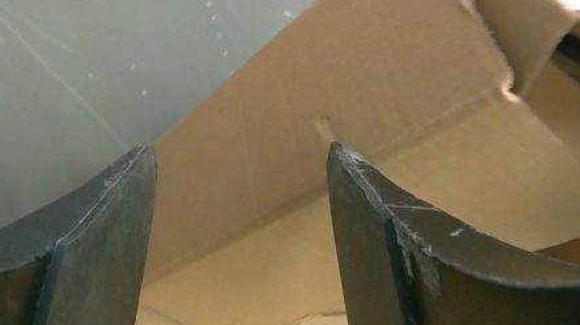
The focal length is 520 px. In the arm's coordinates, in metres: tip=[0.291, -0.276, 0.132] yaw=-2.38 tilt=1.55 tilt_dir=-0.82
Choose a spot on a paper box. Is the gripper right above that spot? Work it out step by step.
Paper box: pixel (420, 65)
Going straight down, the gripper lands at: (79, 269)
Offset right in the image ≈ 0.025 m
Offset up in the image ≈ 0.015 m
Image right, in the arm's axes = (cos(yaw), sin(yaw)) = (cos(-2.38), sin(-2.38)) = (-0.724, -0.690)
Image up, in the arm's axes = (-sin(yaw), cos(yaw)) = (0.690, -0.724)
Move = offset right × image right + offset up × image up = 0.025 × (-0.724, -0.690) + 0.015 × (0.690, -0.724) = (-0.008, -0.028) m
New position = tip + move = (0.291, -0.276) + (-0.008, -0.028) = (0.283, -0.304) m
Length of the move = √((-0.008)² + (-0.028)²) = 0.029 m
Lined up (within 0.02 m)? 0.029 ≥ 0.02, so no
